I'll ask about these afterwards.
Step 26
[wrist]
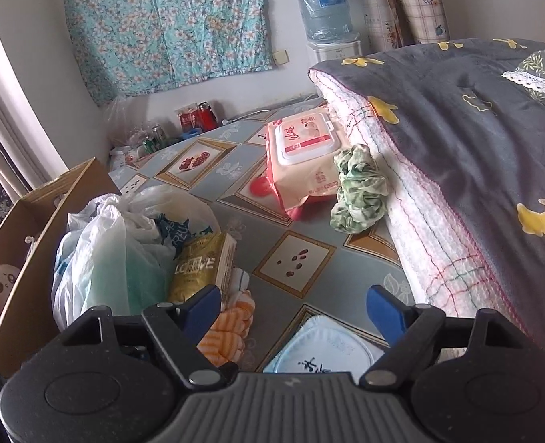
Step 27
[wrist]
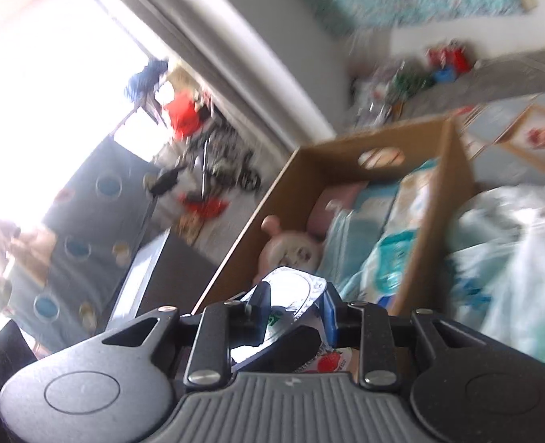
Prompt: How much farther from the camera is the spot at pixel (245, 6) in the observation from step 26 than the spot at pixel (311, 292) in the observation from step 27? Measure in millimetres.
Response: 1261

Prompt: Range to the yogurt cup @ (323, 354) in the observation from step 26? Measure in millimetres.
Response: 176

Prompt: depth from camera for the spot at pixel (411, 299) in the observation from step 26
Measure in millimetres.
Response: 237

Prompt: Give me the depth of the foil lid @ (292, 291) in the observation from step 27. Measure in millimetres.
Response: 136

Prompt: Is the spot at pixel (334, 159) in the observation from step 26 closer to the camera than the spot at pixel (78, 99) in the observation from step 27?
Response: yes

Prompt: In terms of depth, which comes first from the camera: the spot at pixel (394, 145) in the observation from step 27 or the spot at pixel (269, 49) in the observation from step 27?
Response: spot at pixel (394, 145) in the observation from step 27

